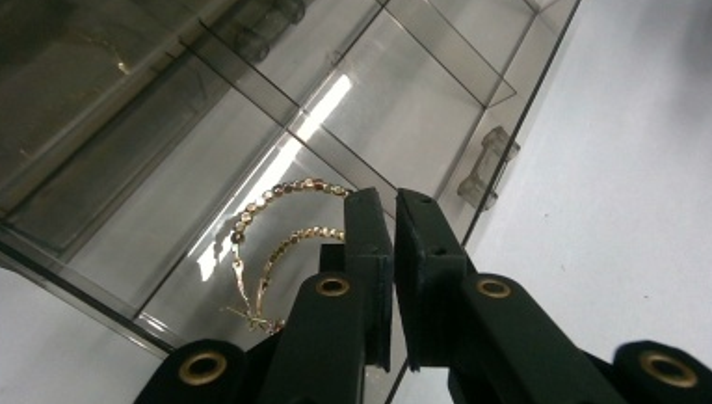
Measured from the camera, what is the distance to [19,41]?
82 millimetres

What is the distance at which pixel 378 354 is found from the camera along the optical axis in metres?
0.079

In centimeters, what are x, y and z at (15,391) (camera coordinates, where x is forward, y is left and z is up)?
(12.0, 10.2, -5.7)

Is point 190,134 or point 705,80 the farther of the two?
point 705,80

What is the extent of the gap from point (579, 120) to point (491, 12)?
0.235ft

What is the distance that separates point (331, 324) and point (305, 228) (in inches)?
3.62

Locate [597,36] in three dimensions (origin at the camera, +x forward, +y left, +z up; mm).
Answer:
(216, -130, 89)

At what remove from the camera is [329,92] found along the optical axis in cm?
17.5

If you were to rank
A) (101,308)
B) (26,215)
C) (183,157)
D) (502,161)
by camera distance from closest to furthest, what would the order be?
(26,215), (101,308), (183,157), (502,161)

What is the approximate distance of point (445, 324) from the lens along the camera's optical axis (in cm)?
7.7

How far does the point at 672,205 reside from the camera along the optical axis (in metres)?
0.184

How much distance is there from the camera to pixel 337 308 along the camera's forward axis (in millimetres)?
65

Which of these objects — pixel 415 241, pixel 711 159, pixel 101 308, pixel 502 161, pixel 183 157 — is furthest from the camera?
pixel 711 159

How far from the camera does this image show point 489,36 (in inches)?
7.98

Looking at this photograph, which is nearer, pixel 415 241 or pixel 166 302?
pixel 415 241

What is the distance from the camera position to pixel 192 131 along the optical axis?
159 millimetres

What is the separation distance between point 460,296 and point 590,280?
0.121m

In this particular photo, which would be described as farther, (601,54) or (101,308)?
(601,54)

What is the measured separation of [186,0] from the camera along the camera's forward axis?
117mm

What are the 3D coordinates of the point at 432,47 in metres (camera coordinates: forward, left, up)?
(0.194, -0.037, 0.074)

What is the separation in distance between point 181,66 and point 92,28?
0.121ft

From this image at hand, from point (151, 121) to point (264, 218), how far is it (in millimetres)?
51

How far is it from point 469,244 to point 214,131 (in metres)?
0.111
